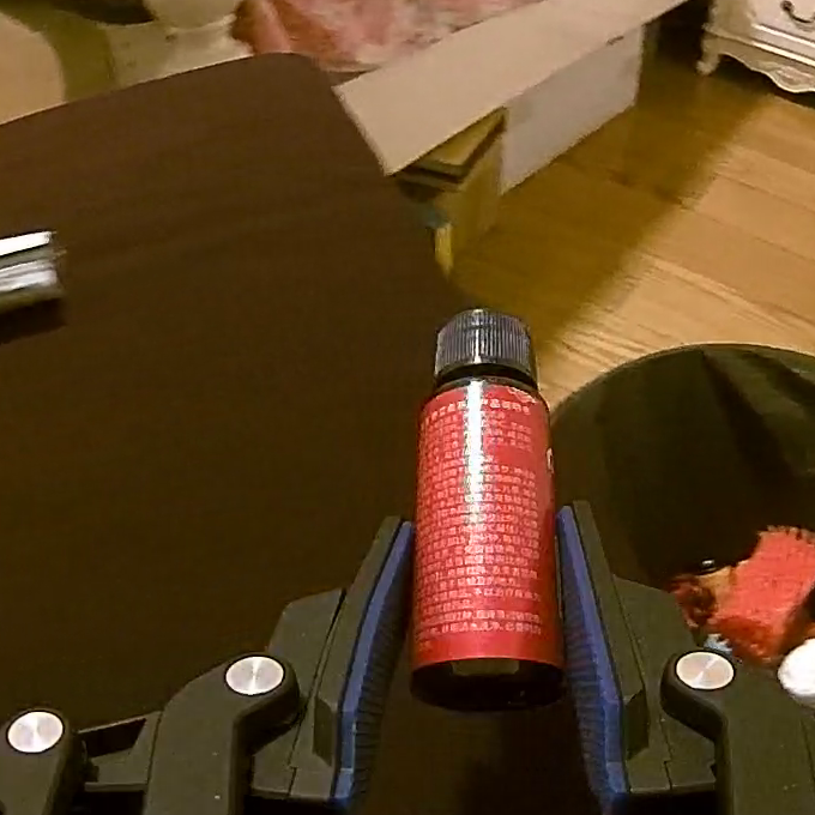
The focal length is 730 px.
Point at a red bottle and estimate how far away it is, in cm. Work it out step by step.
Pixel: (482, 531)
Edge pixels: (414, 509), (555, 509)
Size in the image = 555 - 414 = 141 px
Physical size: about 2.2 cm
Depth = focal length * physical size / size in the image = 730 * 2.2 / 141 = 11.4 cm
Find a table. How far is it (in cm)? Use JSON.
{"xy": [55, 459], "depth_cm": 19.0}
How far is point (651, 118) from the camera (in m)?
1.618
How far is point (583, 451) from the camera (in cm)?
37.4
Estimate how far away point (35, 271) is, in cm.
22.7
